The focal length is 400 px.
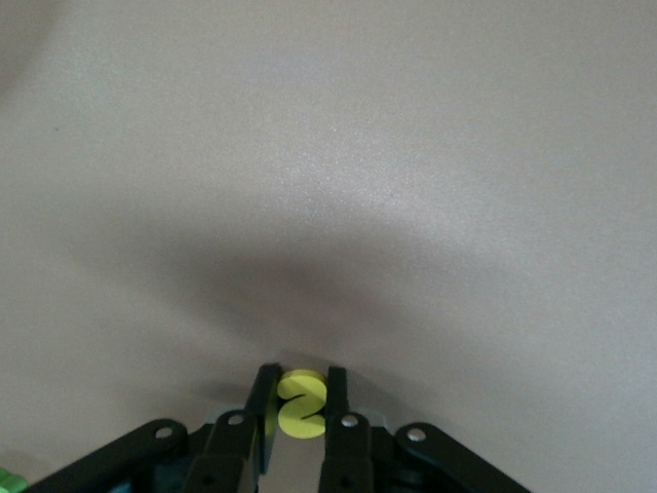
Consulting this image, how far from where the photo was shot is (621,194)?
15.1cm

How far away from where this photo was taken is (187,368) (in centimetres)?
15.9

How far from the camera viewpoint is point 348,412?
120 millimetres

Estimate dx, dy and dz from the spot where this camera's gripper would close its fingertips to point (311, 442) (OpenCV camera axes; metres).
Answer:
(0.003, 0.019, -0.004)

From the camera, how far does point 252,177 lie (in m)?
0.15

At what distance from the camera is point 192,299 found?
157mm

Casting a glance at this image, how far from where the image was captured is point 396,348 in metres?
0.16

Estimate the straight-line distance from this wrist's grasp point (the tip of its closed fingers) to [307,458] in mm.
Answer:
26

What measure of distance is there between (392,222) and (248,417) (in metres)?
0.09

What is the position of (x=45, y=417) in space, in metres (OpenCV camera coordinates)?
(-0.117, 0.069, 0.161)

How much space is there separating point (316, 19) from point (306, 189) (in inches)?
2.54

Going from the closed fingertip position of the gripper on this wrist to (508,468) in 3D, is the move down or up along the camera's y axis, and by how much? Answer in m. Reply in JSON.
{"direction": "down", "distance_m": 0.029}

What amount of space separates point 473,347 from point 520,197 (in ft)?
0.20

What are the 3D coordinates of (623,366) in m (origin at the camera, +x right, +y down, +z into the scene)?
(0.116, 0.047, 0.155)

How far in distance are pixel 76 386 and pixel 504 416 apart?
0.568 feet

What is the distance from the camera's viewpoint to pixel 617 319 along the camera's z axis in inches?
6.07

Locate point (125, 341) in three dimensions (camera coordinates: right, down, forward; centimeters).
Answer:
(-8.2, 3.7, 15.8)

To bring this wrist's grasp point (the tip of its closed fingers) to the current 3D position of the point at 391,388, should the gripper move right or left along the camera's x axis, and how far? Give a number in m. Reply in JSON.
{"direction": "right", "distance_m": 0.035}

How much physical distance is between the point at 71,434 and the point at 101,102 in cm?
13.5

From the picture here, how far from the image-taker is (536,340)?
155 millimetres

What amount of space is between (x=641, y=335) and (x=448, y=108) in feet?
0.38

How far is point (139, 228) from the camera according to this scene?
156mm
